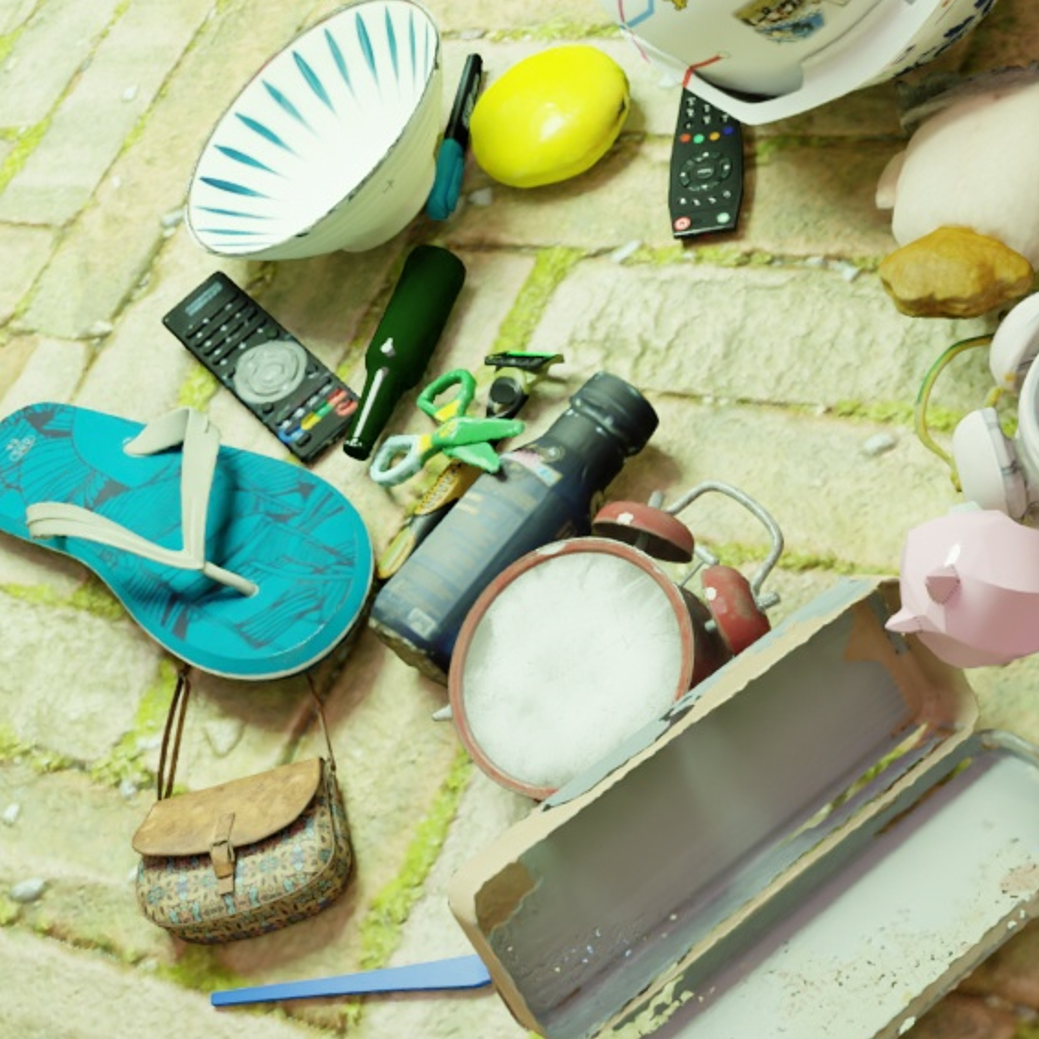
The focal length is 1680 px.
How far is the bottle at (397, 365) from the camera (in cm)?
86.2
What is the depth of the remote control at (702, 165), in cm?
88.5
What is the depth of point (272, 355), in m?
0.89
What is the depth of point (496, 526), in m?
0.73
